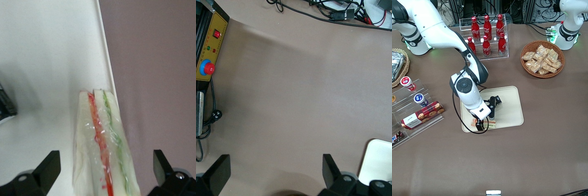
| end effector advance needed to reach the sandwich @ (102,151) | 3.9cm |
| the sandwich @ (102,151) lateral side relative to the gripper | left |
